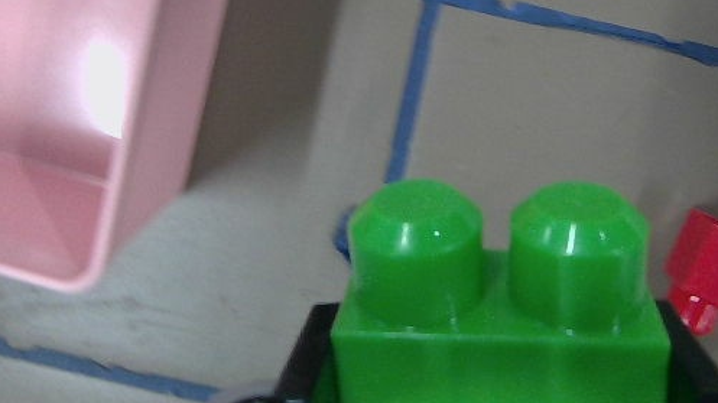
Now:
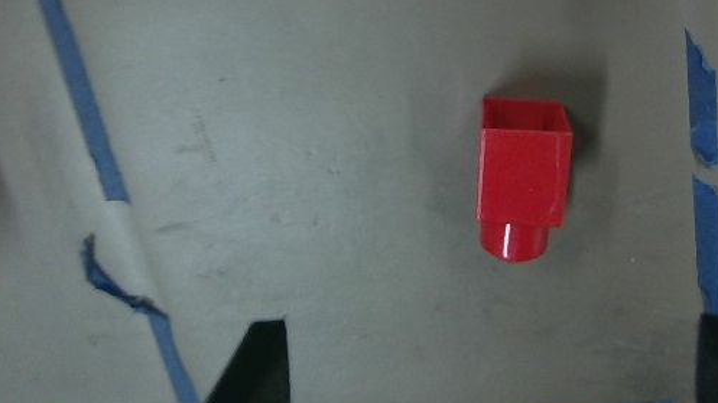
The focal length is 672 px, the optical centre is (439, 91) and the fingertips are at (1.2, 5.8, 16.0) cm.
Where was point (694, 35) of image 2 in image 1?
out of view
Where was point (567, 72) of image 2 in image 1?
out of view
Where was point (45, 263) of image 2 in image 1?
[306, 214]
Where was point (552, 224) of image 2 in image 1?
out of view
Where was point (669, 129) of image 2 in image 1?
out of view
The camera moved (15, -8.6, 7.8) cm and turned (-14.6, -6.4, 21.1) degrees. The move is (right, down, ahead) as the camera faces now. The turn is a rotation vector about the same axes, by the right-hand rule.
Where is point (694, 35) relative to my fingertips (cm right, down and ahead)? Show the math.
In image 1: out of view, so can't triangulate
Depth by eye: about 24.3 cm
Right of the camera = (x - centre x) * depth / focal length = (694 - 439) * 24.3 / 672 = 9.2 cm
Down from the camera = (y - centre y) * depth / focal length = (35 - 91) * 24.3 / 672 = -2.0 cm
Offset = (right, down, depth) - fingertips = (9.2, -2.0, 24.3) - (1.2, 5.8, 16.0) = (8.0, -7.8, 8.3) cm
Would the fingertips close on that exact spot? no
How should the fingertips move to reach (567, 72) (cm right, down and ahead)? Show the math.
In image 1: out of view, so can't triangulate
Depth by eye: about 25.1 cm
Right of the camera = (x - centre x) * depth / focal length = (567 - 439) * 25.1 / 672 = 4.8 cm
Down from the camera = (y - centre y) * depth / focal length = (72 - 91) * 25.1 / 672 = -0.7 cm
Offset = (right, down, depth) - fingertips = (4.8, -0.7, 25.1) - (1.2, 5.8, 16.0) = (3.6, -6.5, 9.1) cm
Would the fingertips close on that exact spot? no
